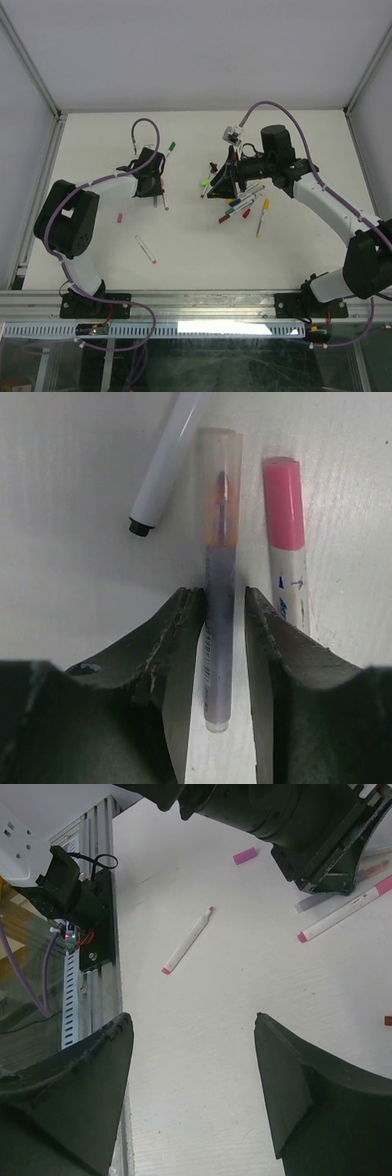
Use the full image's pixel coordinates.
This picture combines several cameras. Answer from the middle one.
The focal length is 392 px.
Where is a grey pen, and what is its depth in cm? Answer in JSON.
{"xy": [220, 545], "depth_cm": 14.3}
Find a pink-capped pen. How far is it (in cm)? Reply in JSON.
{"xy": [287, 504], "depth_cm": 13.5}
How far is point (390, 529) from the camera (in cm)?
15.1
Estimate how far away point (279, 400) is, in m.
0.13
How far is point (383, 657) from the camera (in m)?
0.17
